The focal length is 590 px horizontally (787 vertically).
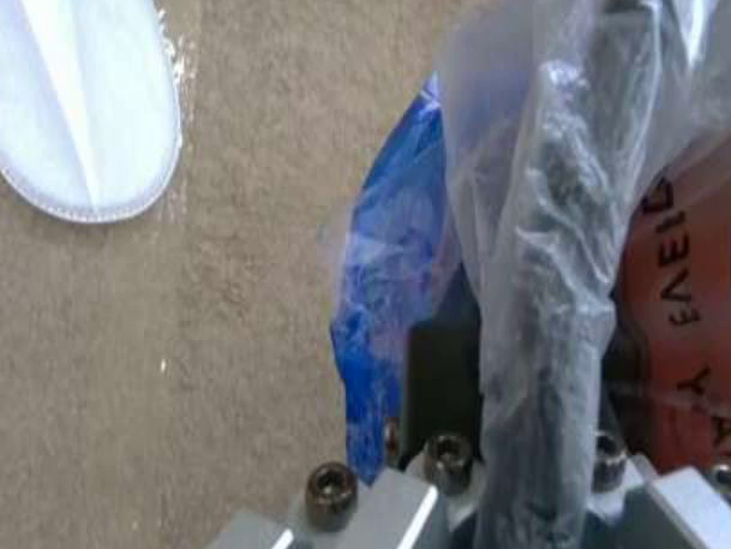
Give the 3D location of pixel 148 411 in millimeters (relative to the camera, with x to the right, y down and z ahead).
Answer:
(-120, 58, 341)

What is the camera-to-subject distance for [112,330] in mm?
344

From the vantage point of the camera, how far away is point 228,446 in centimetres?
35.7

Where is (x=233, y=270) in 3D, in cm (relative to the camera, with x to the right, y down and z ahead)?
(-8.3, -0.1, 38.7)

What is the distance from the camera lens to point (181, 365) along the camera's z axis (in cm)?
35.6

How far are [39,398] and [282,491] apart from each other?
0.445 ft

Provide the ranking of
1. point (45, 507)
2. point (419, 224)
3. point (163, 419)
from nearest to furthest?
point (419, 224) < point (45, 507) < point (163, 419)

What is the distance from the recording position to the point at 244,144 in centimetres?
41.5

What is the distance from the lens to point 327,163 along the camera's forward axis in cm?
44.4

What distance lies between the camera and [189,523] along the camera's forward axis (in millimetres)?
336

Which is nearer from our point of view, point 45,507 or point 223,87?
point 45,507

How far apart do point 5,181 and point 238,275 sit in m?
0.128

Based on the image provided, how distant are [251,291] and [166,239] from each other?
0.056 m

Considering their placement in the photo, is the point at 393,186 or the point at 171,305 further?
the point at 171,305

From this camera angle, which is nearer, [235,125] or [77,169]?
[77,169]

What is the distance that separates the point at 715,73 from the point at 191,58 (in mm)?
362

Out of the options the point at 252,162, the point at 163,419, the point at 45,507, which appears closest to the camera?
the point at 45,507

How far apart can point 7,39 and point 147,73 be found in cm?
7.2

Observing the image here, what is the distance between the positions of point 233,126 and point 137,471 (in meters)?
0.180

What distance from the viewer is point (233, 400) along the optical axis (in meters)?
0.365

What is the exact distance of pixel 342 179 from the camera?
1.469 feet

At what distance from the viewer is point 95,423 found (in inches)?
12.90

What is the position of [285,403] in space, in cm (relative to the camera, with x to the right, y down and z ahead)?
(-5.0, 6.2, 38.0)
